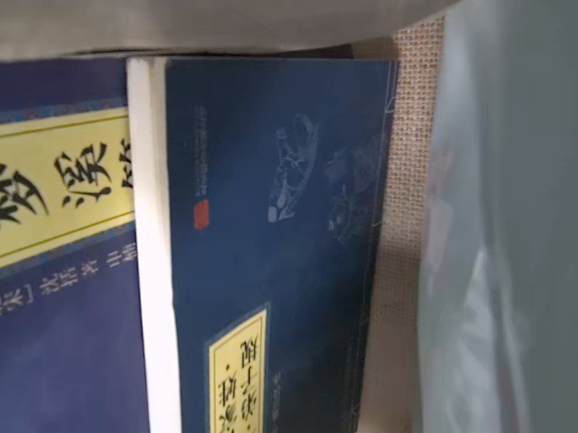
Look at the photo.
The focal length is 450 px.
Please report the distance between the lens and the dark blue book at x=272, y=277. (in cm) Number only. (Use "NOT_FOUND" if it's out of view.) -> 15.6
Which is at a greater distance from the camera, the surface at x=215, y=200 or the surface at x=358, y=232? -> surface at x=358, y=232
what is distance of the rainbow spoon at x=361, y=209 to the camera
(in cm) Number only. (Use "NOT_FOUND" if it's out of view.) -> NOT_FOUND
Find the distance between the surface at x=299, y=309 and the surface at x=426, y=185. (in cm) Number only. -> 7.3
